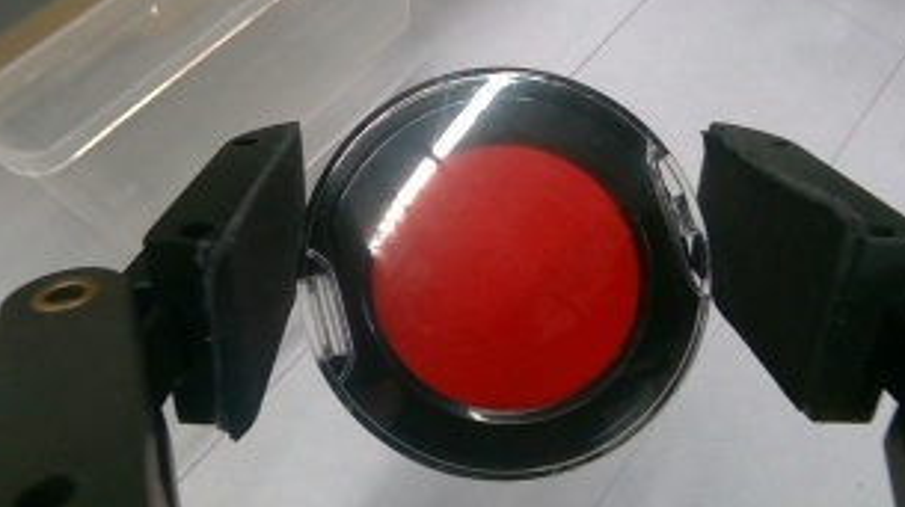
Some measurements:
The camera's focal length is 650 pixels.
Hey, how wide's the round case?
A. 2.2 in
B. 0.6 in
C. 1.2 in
A

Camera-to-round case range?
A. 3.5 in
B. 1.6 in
A

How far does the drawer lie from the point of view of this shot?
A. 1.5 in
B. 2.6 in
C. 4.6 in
C

